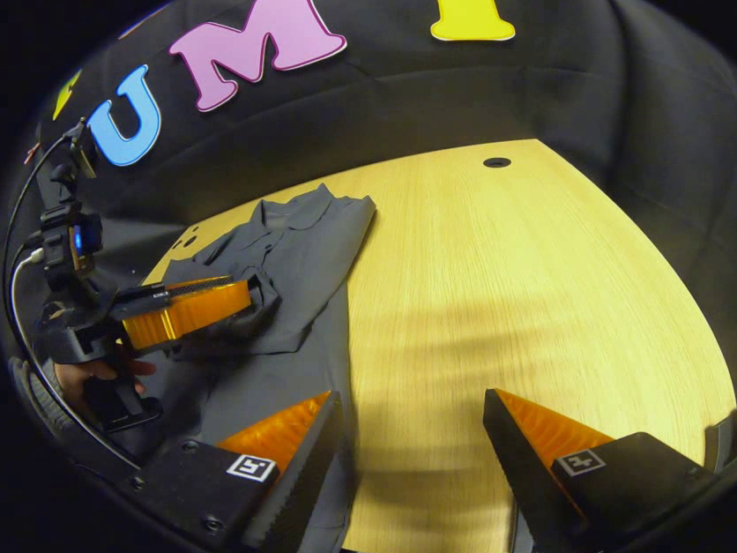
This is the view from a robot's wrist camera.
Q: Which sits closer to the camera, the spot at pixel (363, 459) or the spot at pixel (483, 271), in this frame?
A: The spot at pixel (363, 459)
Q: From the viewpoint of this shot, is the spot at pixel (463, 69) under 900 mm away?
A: Yes
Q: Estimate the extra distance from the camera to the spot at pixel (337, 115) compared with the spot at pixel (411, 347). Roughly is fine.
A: 268 mm
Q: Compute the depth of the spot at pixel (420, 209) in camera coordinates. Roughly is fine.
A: 428 mm
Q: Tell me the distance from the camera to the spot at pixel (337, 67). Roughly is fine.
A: 407 mm
